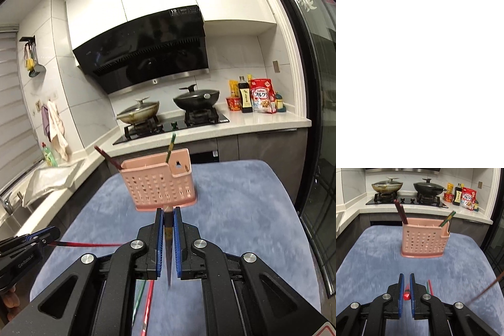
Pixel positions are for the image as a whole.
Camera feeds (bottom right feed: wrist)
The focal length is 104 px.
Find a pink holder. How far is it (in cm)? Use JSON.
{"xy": [424, 239], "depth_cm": 37.4}
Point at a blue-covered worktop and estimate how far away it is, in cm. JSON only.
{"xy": [366, 261], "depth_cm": 39.1}
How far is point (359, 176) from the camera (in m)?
0.855
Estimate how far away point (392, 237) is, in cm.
53.1
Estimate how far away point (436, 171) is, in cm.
94.9
